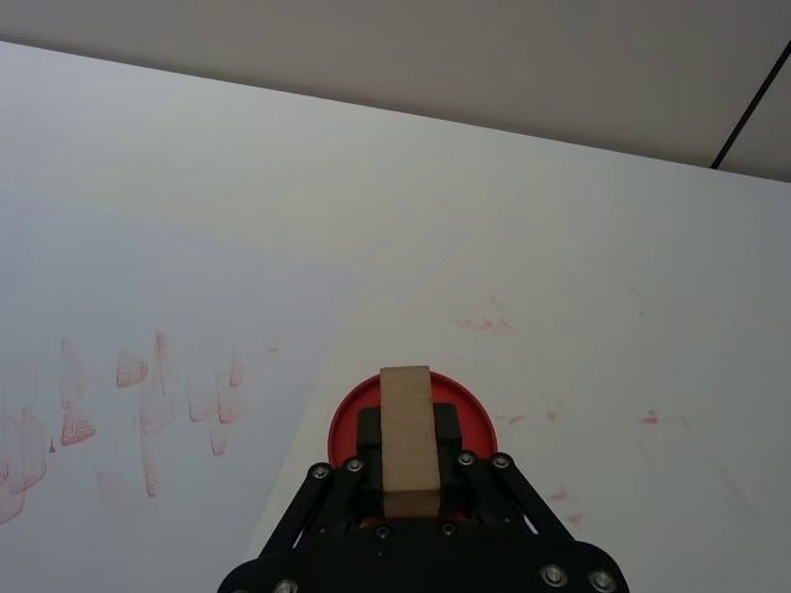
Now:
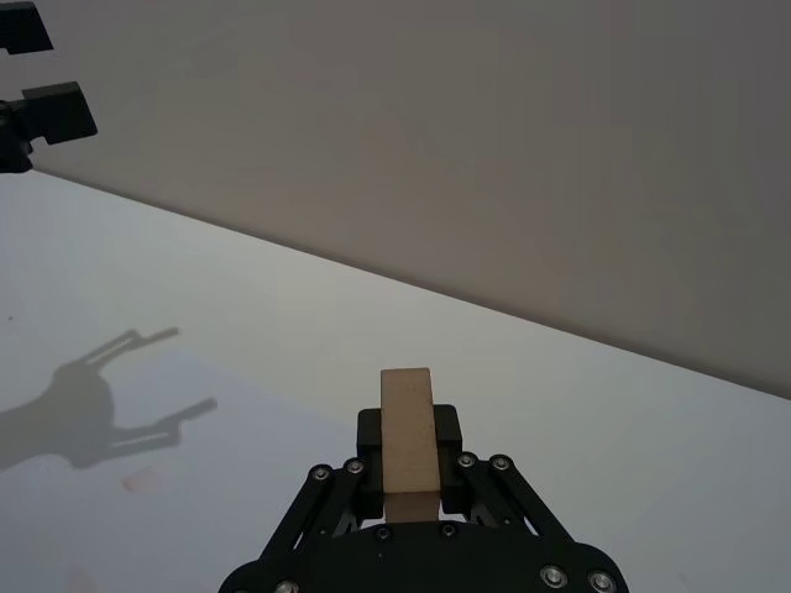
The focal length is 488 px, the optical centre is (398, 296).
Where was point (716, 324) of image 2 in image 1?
[552, 73]
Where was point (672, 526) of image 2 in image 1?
[501, 259]
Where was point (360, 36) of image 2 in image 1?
out of view
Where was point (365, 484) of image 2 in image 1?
on the gripper
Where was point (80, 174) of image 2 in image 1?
out of view
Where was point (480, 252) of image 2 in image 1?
[298, 23]
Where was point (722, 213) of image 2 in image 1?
out of view
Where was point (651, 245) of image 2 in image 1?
out of view
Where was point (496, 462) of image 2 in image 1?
on the gripper
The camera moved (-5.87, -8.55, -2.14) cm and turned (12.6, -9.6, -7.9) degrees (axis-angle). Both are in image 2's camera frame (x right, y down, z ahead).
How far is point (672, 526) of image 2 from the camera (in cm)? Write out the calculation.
Match in image 1: (501, 259)
Lens distortion: small
Without the rotation = (501, 259) rotated by (-12.6, 9.6, 7.9) degrees = (589, 389)
Disparity in y = 389 − 526 = -137 px
Pixels from centre = 389 − 296 = 93 px
Depth = (focal length × move down − pixels from centre × move ahead) / disparity = (488 × (-8.55) − 93 × (-2.14)) / (-137) = (-4172.4 − (-199.02)) / (-137) = -3973.38 / (-137) = 29.0 cm
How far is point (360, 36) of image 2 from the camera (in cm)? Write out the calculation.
Match in image 1: out of view, so can't triangulate
Depth by eye ≈ 37.0 cm
